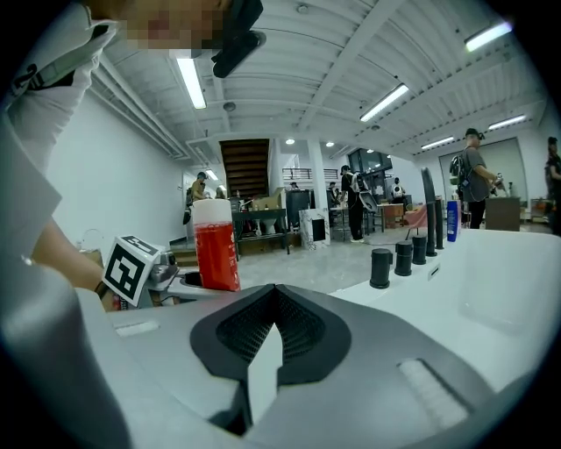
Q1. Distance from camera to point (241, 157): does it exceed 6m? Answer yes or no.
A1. No

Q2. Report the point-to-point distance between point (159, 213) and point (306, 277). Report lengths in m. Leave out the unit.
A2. 3.05

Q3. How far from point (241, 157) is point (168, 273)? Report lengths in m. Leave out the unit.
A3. 3.74

